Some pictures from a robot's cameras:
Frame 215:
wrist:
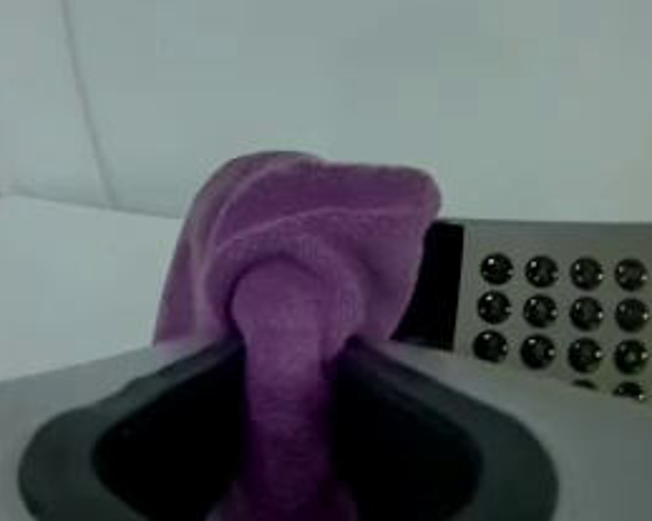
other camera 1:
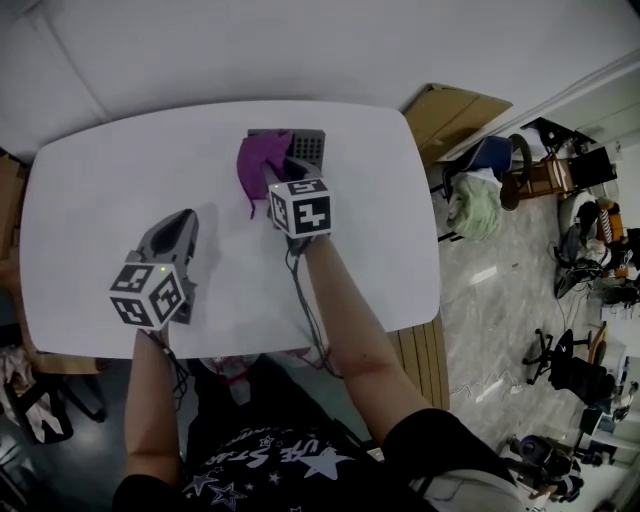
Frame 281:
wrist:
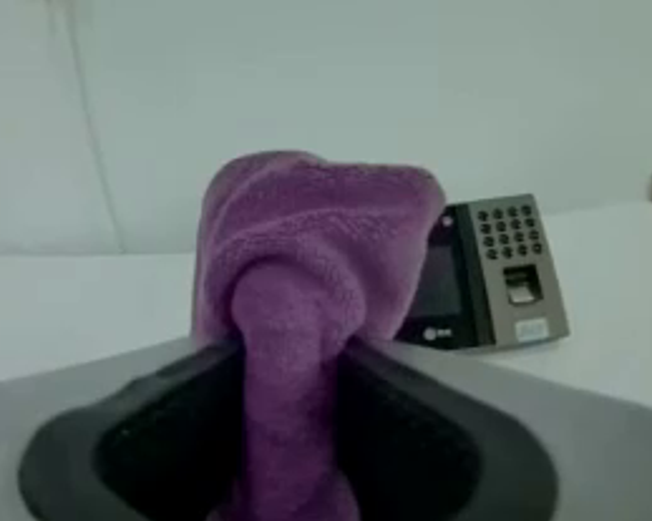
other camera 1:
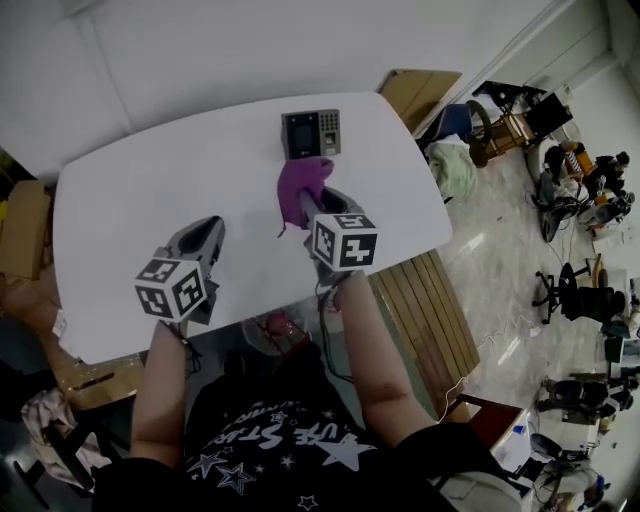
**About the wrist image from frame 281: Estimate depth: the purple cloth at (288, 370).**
approximately 4.0 inches

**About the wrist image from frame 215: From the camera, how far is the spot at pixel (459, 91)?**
approximately 14.1 inches

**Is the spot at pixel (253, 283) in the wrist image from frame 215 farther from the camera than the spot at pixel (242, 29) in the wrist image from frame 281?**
nope

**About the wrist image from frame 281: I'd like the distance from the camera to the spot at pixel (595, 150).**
approximately 25.2 inches

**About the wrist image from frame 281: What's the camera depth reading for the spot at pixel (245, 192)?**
approximately 4.4 inches

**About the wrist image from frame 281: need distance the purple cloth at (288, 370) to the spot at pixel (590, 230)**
approximately 20.5 inches

